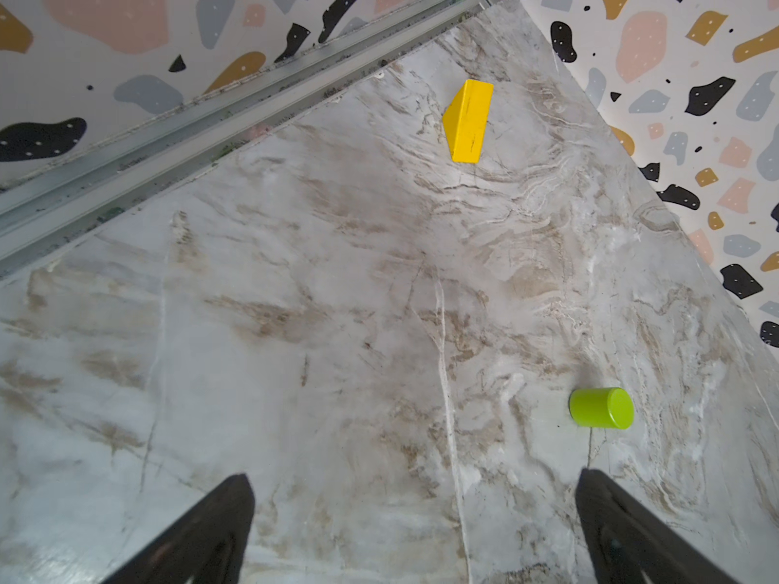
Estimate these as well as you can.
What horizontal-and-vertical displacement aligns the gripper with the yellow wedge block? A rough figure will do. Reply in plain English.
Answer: 5 cm to the right and 10 cm up to line up with the yellow wedge block.
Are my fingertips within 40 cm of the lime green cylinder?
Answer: yes
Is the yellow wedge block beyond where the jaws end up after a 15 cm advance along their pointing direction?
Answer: yes
